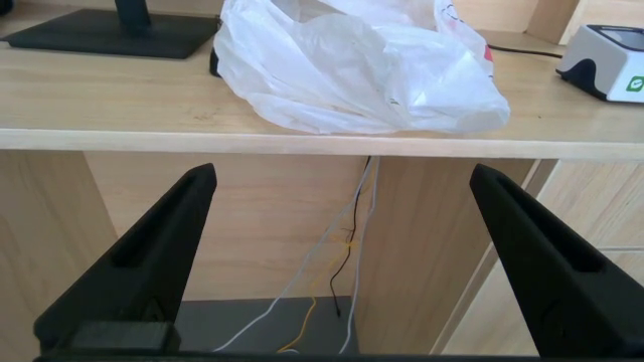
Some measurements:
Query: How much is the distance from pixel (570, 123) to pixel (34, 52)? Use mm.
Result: roughly 637 millimetres
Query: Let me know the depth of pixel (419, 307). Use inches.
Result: roughly 24.2 inches
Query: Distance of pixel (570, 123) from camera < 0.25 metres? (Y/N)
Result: N
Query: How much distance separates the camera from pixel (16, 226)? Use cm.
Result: roughly 60.4 centimetres
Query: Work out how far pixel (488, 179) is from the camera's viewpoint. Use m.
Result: roughly 0.121 metres
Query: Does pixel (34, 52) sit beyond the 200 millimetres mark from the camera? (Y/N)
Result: Y
